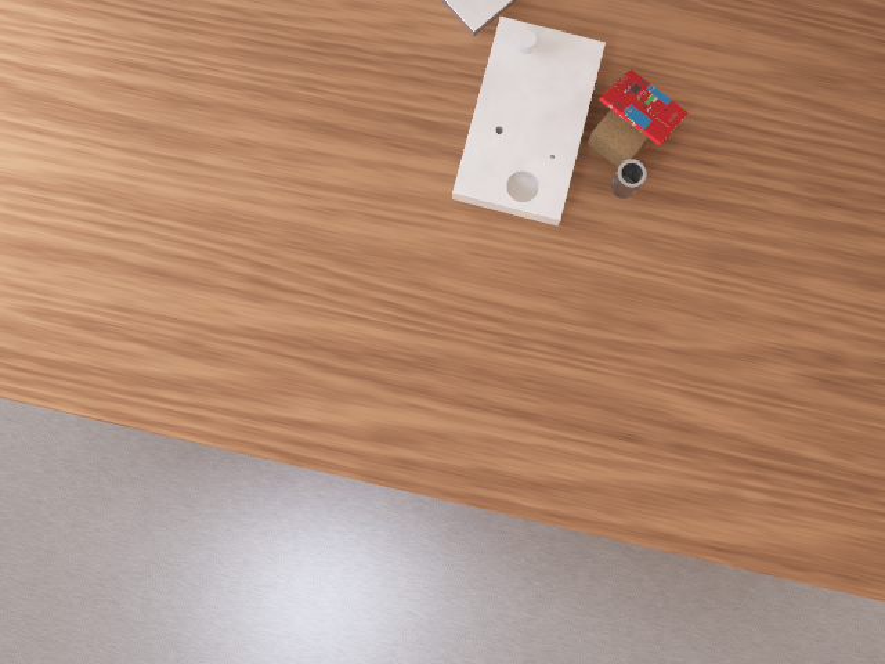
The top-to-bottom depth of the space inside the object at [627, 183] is 43 millimeters.
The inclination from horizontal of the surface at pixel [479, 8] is 0 deg.
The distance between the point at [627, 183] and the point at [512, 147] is 129 millimeters.
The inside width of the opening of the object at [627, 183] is 23 millimeters.
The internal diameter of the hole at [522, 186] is 35 millimeters.
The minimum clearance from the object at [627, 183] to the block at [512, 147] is 44 millimeters.
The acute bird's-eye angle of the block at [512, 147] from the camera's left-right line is 75 deg.
